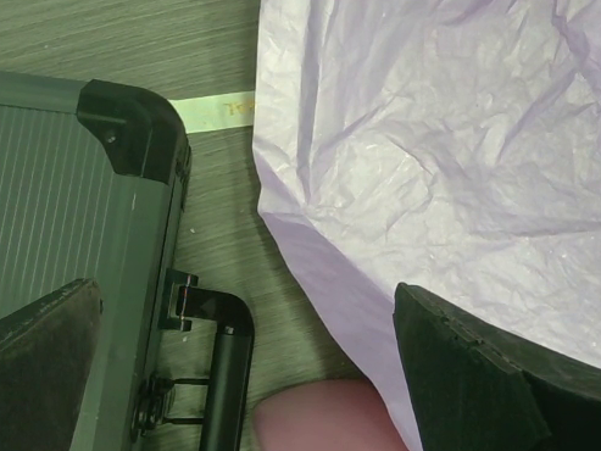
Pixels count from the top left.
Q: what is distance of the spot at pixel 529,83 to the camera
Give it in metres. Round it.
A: 0.38 metres.
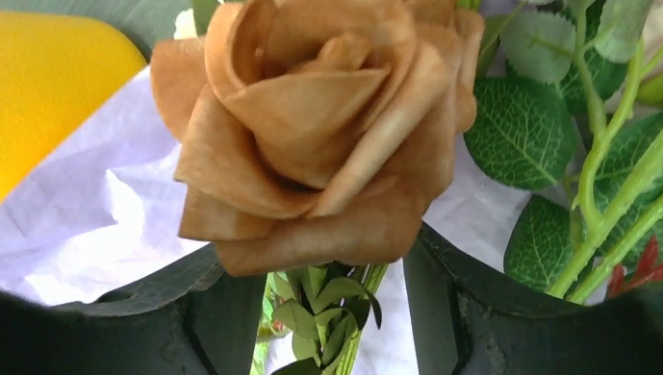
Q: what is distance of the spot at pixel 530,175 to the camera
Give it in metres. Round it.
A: 0.12 metres.
